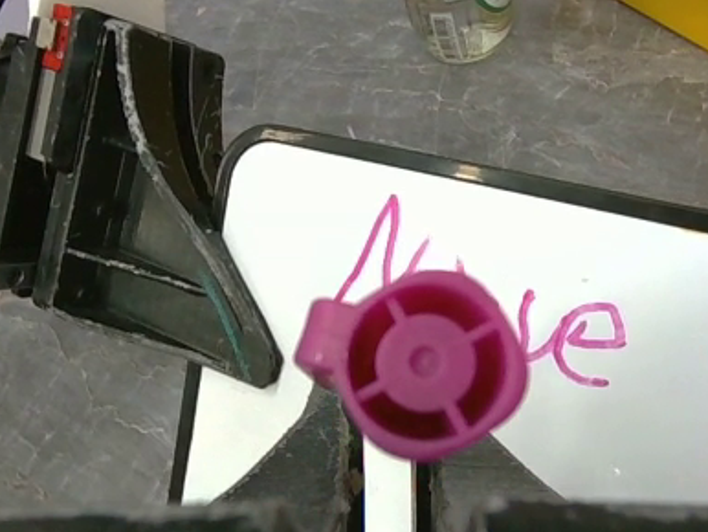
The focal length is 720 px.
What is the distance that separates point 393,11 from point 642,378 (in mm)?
376

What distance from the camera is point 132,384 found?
15.11 inches

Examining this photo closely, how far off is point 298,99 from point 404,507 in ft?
1.043

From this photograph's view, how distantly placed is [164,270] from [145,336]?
0.076 feet

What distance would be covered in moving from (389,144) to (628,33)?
0.514 ft

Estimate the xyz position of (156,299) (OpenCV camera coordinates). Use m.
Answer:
(-0.067, 0.012, 0.251)

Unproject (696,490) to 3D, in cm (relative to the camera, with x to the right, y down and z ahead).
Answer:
(8.8, 5.8, 17.6)

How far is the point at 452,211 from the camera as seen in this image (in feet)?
0.687

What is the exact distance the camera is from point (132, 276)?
25.2 cm

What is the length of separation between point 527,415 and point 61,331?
0.310 m

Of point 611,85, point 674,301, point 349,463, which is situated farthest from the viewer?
point 611,85

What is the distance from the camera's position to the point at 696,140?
364 millimetres

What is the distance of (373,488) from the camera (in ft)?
0.729

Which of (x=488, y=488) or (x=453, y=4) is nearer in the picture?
(x=488, y=488)

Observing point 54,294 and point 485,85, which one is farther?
point 485,85

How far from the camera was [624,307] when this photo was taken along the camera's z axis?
186mm

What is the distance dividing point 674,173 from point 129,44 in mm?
266

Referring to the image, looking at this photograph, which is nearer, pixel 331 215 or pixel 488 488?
pixel 488 488

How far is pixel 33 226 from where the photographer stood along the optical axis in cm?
24.5

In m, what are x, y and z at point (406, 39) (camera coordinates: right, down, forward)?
(0.035, -0.149, 0.476)

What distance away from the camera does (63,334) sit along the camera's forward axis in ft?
1.371

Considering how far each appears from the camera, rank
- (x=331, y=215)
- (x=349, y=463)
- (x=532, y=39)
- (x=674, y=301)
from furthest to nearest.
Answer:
(x=532, y=39) → (x=331, y=215) → (x=674, y=301) → (x=349, y=463)

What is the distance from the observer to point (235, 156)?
24.8 cm
